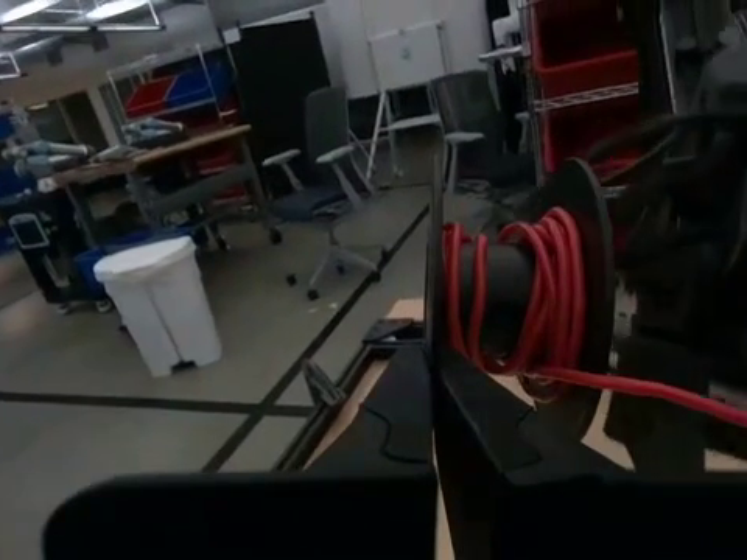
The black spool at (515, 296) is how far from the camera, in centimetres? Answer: I'd say 12.5 cm.
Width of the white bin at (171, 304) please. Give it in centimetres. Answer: That'd be about 38.9 cm.
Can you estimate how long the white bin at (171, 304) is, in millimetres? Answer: It comes to about 624 mm.
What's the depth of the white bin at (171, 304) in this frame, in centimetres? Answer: 234.1 cm from the camera.
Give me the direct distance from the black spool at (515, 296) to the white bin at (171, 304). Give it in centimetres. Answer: It's about 245.7 cm.
